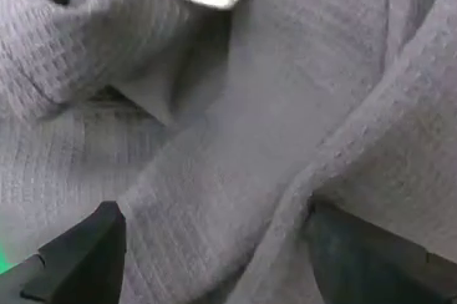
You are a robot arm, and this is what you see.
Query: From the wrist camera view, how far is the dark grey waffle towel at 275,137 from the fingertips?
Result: ~1.2 inches.
